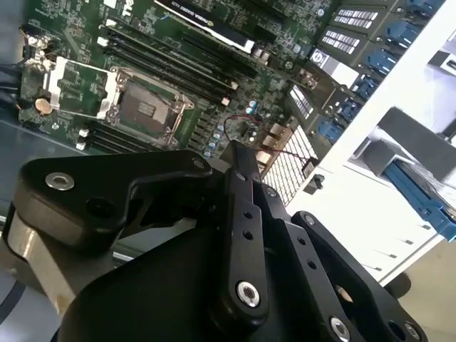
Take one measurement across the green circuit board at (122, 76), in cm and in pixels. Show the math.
True size ≈ 31.5 cm
Opposite edges: (23, 76), (293, 76)
Size in pixels = 293 - 23 = 270 px
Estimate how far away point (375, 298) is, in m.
0.08
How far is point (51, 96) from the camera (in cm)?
30.4
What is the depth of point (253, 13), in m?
0.29
